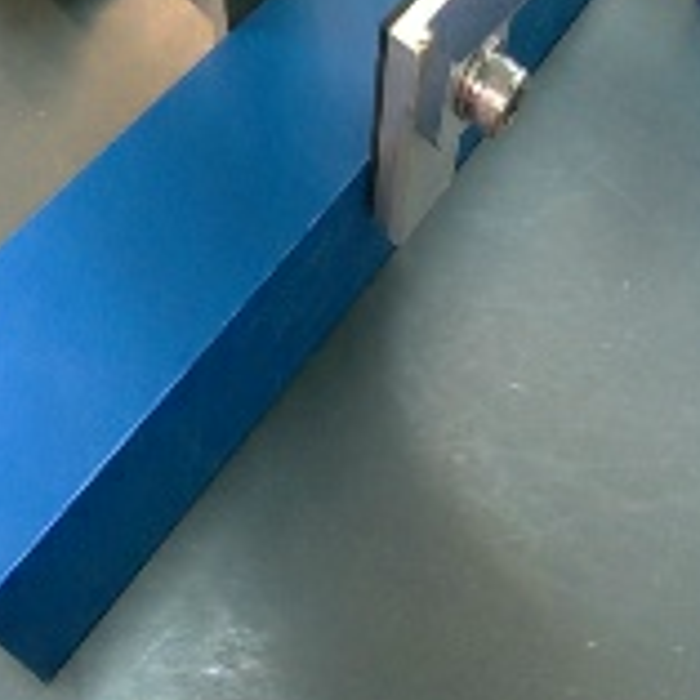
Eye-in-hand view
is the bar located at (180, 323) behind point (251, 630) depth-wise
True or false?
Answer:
False.
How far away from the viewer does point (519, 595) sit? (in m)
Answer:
0.142 metres.
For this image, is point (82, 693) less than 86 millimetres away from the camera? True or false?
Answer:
False.
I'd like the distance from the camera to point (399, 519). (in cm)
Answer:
14.4 centimetres.
